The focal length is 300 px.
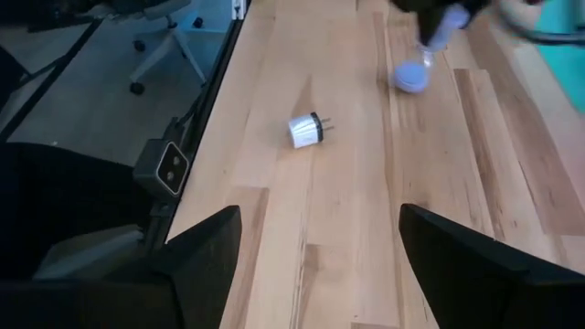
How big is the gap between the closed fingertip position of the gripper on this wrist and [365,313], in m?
0.181

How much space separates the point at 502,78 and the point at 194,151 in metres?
0.405

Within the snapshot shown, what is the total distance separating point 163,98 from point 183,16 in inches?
19.30

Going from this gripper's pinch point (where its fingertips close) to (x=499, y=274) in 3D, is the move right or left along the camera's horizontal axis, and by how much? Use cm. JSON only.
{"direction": "right", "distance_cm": 3.2}

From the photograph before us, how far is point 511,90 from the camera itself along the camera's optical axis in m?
0.374

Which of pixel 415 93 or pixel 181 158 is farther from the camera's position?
pixel 415 93

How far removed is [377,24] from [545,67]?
237 mm

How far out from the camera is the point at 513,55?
1.341 ft

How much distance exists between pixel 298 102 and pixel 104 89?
5.866ft

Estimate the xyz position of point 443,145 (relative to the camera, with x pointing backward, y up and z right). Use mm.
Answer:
(-335, 22, 165)

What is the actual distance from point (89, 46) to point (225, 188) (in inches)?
90.11

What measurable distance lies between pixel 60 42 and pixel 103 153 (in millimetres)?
1209

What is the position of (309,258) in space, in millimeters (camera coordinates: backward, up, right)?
(-276, -86, 10)

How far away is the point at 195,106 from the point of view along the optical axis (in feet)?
1.263

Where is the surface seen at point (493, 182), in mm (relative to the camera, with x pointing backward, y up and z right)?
(-306, -18, 203)

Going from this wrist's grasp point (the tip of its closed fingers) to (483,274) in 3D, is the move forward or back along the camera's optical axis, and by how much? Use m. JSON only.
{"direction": "back", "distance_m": 0.043}

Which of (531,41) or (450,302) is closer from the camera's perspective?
(450,302)

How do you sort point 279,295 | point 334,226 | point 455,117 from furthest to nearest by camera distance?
point 455,117 > point 334,226 > point 279,295

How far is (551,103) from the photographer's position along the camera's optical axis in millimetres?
358

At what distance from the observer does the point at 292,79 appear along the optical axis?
0.409 metres

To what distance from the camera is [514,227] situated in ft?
0.917

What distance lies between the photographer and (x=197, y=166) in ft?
1.112

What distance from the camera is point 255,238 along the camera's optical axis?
0.951 ft

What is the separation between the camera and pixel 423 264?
90 mm

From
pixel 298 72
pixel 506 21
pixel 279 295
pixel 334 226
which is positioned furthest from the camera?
pixel 506 21

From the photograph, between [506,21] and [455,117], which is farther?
[506,21]

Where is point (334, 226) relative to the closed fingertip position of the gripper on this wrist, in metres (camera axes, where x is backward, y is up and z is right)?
(-0.182, -0.041, 0.024)
